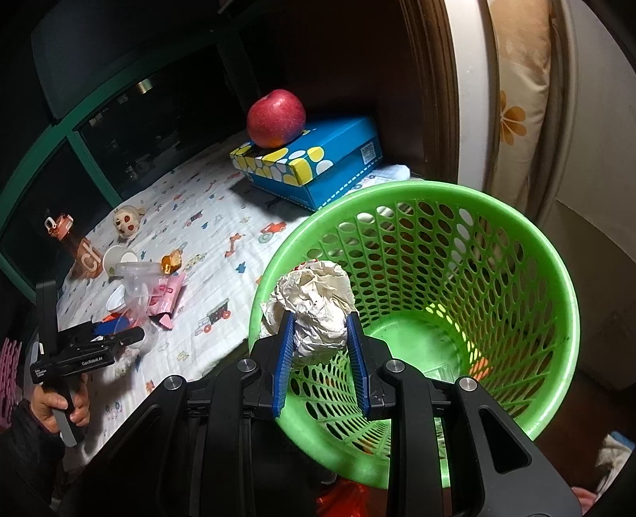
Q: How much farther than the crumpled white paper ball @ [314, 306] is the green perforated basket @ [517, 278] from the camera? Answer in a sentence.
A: The green perforated basket @ [517, 278] sits 2.8 inches further back.
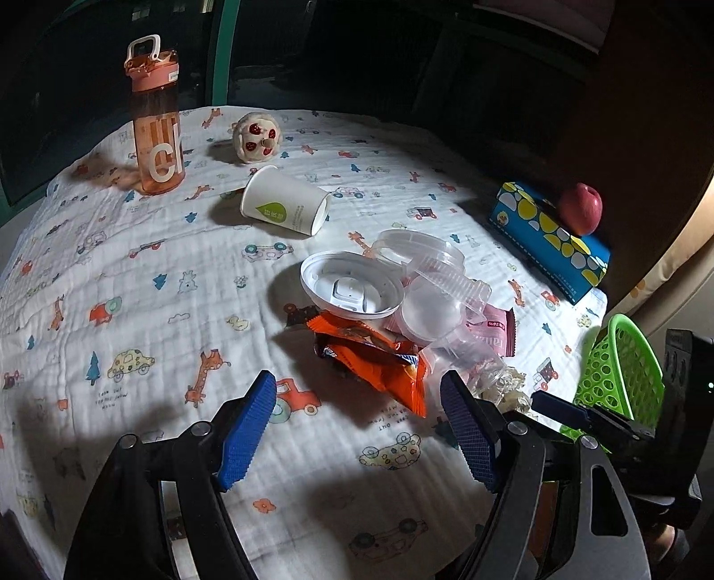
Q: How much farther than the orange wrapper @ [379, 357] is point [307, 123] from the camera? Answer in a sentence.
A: Point [307, 123] sits 13.9 inches further back.
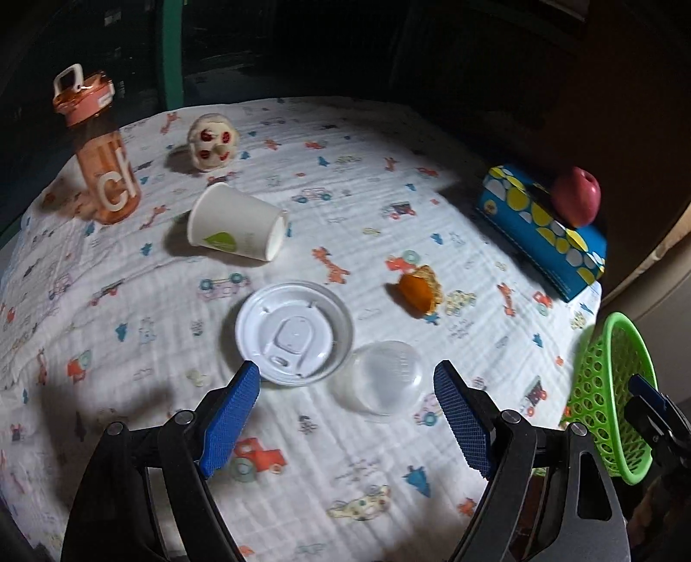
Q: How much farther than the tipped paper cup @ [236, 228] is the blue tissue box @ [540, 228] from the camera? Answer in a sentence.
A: The blue tissue box @ [540, 228] sits 2.6 inches further back.
